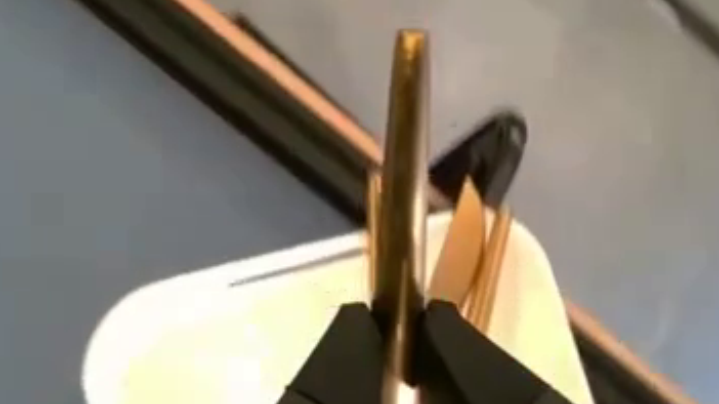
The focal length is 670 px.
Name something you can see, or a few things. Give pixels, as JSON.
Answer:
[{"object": "tan wooden utensil", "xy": [406, 173]}]

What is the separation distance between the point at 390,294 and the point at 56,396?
174 mm

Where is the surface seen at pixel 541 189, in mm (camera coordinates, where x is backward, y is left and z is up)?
(-1173, -314, 20)

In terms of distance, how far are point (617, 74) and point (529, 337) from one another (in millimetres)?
1225

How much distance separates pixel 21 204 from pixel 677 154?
4.259 ft

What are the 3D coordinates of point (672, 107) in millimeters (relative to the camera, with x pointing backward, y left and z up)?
(-1336, -610, 183)

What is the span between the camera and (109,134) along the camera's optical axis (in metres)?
0.255

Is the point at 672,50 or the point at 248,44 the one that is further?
the point at 672,50

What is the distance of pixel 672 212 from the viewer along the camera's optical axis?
1.264 metres

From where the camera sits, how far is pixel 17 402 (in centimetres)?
22.1

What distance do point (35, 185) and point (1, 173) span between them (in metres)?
0.013

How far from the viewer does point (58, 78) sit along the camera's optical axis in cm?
25.4

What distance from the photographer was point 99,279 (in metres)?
0.240

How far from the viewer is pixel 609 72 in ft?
4.285

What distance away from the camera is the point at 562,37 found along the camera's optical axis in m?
1.289

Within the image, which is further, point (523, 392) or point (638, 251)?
point (638, 251)

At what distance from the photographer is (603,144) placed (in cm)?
125.0

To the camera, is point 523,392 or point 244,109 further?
point 244,109
